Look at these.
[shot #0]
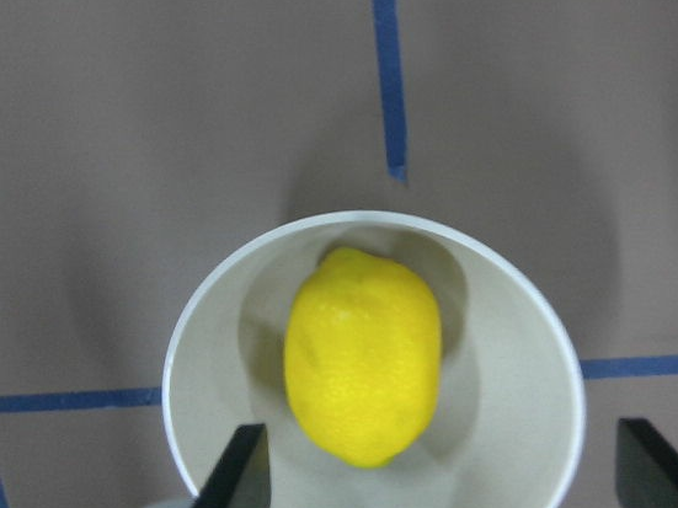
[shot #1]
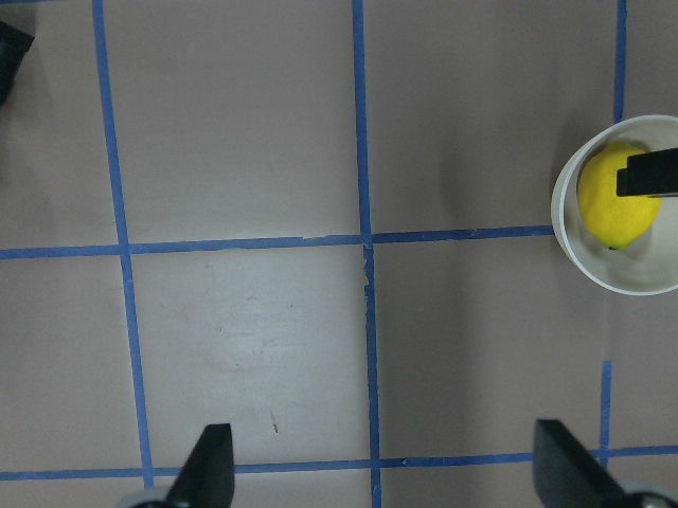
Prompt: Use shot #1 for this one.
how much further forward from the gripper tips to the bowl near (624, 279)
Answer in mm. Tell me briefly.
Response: Estimated 285 mm.

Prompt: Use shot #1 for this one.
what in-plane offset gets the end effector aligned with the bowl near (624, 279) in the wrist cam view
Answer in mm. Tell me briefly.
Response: 240 mm right and 5 mm up, roughly.

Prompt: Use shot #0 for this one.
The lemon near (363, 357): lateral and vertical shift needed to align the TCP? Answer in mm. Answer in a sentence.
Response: Shift it 24 mm left and 6 mm up.

